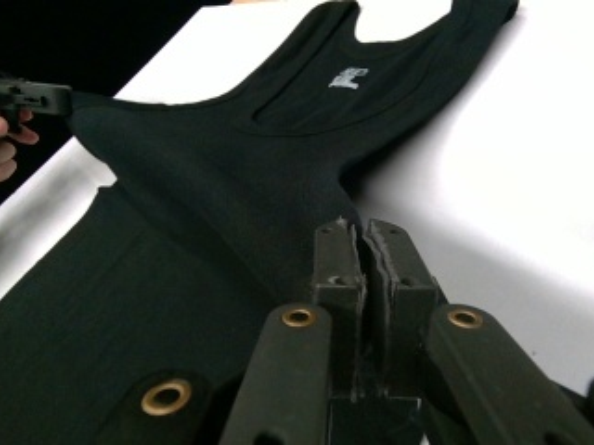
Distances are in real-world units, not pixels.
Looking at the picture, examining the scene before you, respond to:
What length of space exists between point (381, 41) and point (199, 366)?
0.28m

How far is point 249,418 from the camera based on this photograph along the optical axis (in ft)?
0.16

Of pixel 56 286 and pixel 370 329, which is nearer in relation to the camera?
pixel 370 329

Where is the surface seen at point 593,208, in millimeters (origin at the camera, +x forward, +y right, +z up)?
(166, 127, 6)

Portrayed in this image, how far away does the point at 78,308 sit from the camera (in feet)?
1.03

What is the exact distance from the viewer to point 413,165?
23.1 centimetres

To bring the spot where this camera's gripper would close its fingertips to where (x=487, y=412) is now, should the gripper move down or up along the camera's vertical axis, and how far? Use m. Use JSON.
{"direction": "down", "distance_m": 0.017}

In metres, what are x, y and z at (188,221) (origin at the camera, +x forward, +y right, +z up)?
(0.298, -0.079, 0.001)

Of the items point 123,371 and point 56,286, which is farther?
point 56,286

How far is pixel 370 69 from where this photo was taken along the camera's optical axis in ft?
1.01

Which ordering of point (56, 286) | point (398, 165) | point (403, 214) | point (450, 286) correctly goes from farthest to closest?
point (56, 286), point (398, 165), point (403, 214), point (450, 286)

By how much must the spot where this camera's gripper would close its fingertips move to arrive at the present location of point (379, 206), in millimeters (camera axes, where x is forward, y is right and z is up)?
(114, 32, 15)

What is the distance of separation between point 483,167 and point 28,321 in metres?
0.36

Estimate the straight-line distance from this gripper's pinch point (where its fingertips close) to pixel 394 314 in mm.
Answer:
39

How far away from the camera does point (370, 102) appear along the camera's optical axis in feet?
0.92

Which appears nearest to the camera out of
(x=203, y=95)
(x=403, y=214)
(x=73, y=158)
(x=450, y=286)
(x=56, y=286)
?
(x=450, y=286)

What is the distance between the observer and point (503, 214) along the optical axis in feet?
0.61

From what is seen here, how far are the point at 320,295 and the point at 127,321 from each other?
9.22 inches

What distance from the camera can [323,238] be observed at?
97 mm

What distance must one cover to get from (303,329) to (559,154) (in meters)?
0.18

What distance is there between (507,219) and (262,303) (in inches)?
5.21

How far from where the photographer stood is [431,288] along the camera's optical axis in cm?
7.3

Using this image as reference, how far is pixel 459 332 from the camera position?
2.52 inches

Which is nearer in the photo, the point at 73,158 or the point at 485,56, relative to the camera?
the point at 485,56

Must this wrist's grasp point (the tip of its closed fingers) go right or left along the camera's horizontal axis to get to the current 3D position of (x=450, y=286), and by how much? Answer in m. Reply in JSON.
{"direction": "right", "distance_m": 0.055}

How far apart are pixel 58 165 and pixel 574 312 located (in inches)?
22.61

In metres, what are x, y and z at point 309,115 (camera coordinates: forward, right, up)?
(0.309, 0.010, 0.082)
